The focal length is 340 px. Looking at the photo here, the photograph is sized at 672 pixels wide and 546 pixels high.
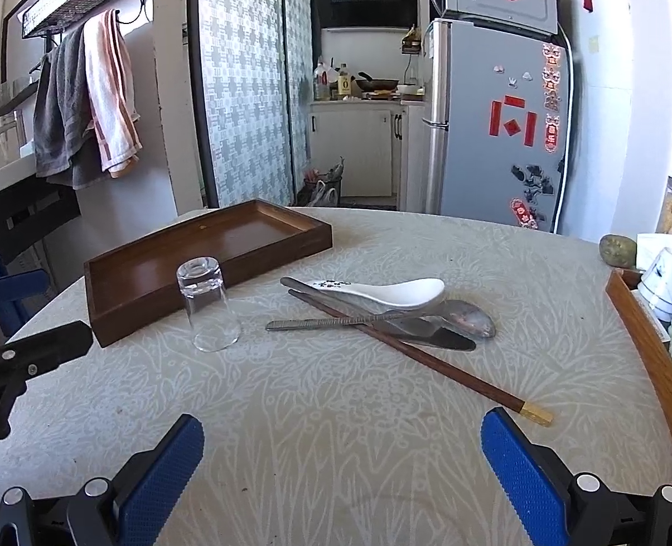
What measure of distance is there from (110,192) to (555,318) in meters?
1.036

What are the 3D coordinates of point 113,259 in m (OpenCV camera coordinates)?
(-0.293, -0.026, 0.384)

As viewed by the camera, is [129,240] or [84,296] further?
[129,240]

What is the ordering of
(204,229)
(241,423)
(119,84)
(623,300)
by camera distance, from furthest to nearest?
1. (119,84)
2. (204,229)
3. (623,300)
4. (241,423)

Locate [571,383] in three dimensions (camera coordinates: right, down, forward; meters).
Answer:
(0.175, 0.077, 0.199)

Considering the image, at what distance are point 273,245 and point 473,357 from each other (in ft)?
0.740

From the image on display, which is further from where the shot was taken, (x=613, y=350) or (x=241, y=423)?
(x=613, y=350)

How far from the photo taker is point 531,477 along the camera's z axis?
6.5cm

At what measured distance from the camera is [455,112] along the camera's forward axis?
0.800m

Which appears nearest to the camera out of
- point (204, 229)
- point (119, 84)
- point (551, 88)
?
point (204, 229)

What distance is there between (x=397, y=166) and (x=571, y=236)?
149.4 centimetres

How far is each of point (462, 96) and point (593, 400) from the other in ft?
2.714

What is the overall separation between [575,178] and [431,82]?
48.6 centimetres

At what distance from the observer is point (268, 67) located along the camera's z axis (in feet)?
4.587

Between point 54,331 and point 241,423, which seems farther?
point 241,423

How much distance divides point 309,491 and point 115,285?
32.8cm

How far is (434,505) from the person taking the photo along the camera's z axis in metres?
0.139

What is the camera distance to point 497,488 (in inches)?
5.55

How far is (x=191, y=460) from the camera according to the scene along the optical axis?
0.288 ft

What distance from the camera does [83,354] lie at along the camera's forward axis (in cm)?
13.1

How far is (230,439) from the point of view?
180mm

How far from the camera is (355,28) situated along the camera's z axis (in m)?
2.086

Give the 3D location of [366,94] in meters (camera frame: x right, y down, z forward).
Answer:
(0.196, -1.197, 2.059)
